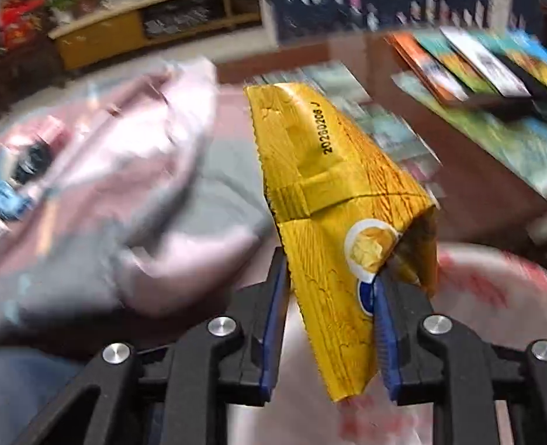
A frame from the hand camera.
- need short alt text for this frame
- A black two-finger gripper holds a crumpled yellow packet in a cluttered room.
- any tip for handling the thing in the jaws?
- grip gently, it's thin and crumples easily
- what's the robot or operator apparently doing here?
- It looks like a crumpled wrapper is being picked up and moved, maybe as part of tidying up.
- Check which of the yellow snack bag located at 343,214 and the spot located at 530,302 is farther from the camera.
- It would be the spot located at 530,302.
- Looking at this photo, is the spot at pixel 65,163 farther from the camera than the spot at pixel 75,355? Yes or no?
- yes
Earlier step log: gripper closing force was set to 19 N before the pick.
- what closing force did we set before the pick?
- The closing force was set to 19 N.
